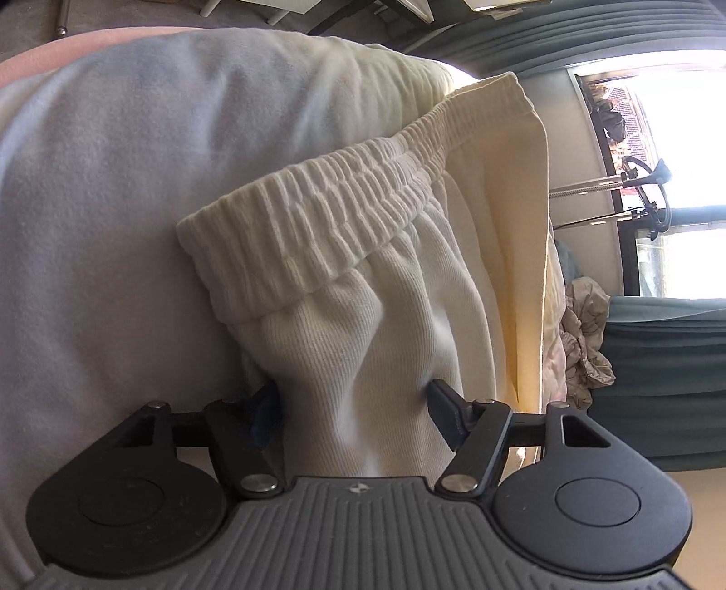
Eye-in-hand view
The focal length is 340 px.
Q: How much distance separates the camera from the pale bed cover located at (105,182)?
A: 7.5 centimeters
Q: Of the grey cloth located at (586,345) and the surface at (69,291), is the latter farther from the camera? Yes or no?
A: no
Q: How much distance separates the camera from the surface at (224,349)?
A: 11.1 centimeters
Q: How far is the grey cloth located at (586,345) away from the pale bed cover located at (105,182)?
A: 169.7 centimeters
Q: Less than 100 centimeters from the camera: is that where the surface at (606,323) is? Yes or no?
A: no
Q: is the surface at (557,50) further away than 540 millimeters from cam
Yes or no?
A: yes
